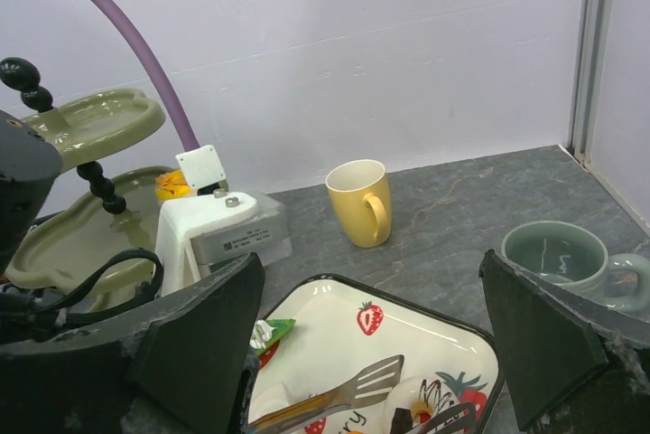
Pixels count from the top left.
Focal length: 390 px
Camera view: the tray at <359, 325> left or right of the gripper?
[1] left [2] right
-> [1]
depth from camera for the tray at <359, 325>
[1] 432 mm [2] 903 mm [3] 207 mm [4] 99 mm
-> [1]
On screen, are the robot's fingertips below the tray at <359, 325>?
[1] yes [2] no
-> [2]
